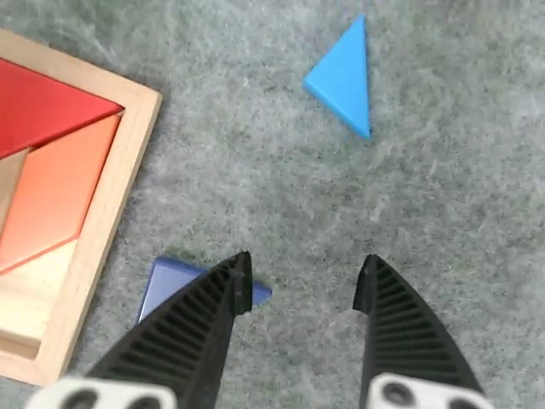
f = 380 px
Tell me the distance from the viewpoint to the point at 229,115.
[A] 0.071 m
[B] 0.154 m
B
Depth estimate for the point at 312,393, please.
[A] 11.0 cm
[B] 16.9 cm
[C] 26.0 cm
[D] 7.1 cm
B
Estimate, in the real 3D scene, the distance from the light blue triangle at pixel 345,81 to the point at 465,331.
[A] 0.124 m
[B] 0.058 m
A
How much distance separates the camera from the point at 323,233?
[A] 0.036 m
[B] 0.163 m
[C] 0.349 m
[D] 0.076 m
B
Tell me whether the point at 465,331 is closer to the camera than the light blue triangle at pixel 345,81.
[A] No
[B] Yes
A
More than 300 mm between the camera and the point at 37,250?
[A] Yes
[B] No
B
